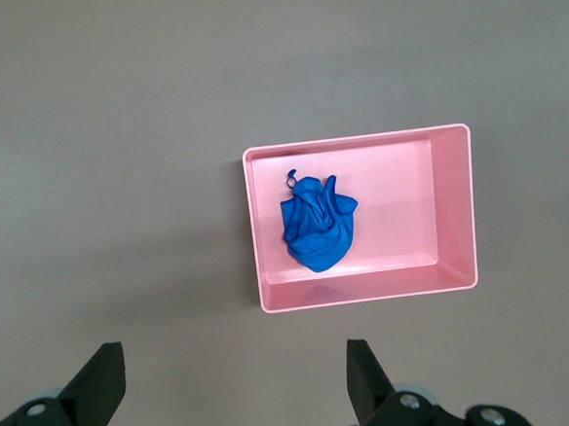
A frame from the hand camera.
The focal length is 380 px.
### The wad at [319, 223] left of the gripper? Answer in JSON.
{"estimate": false}

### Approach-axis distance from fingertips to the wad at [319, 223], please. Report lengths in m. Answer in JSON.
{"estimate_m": 0.437}

